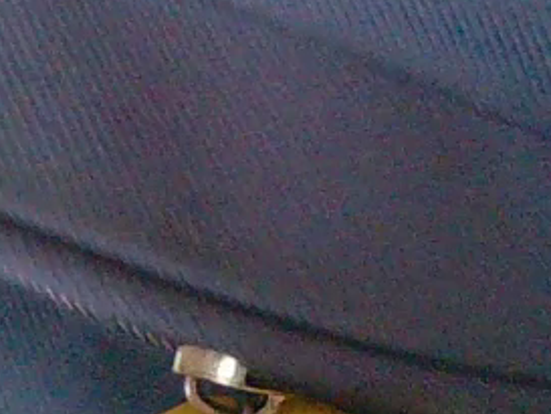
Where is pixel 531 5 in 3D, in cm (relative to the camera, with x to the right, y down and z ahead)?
(2.6, -2.0, 8.0)

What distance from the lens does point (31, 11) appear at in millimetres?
87

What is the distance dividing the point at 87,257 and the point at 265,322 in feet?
0.071

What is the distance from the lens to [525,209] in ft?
0.303

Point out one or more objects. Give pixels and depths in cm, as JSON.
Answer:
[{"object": "bag", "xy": [190, 99], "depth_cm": 8.6}]

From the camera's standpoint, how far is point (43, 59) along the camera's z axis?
0.285 ft

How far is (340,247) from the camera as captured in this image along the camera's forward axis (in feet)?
0.297

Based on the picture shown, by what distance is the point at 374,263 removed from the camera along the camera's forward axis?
0.300 ft

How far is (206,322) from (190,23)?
0.034 metres

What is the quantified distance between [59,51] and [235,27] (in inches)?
0.78

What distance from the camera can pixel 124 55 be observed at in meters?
0.086

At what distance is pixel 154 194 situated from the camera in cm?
8.8

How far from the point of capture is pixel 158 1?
86mm

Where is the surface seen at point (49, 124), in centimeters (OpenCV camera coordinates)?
(-2.5, -0.9, 8.8)
